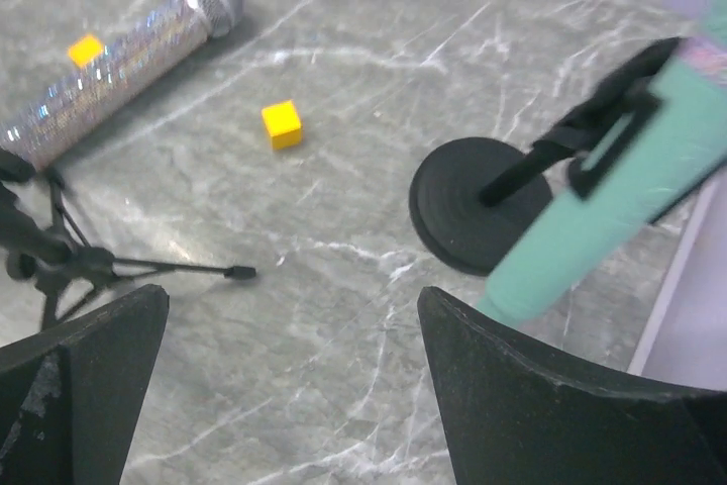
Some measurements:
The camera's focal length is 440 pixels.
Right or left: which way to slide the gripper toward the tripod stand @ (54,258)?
left
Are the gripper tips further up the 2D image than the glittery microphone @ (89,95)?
no
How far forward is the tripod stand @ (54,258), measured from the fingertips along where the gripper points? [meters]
0.06 meters
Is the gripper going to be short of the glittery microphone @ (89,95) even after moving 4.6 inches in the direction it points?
yes
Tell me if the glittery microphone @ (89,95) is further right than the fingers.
no
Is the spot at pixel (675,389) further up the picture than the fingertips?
no
